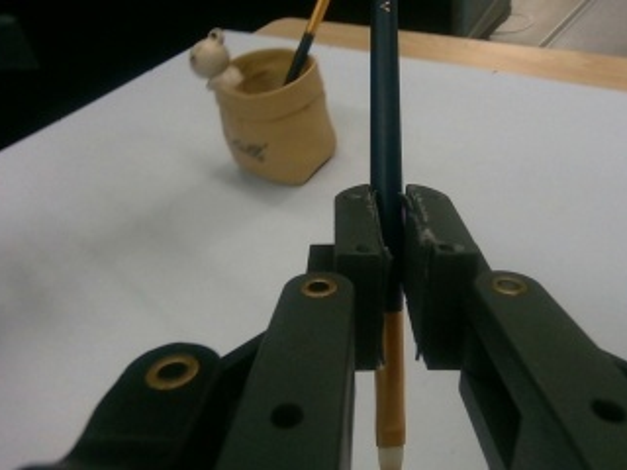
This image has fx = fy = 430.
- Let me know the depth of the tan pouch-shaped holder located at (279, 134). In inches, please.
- Approximately 11.4 in
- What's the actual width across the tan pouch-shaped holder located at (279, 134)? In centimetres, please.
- Approximately 7.5 cm
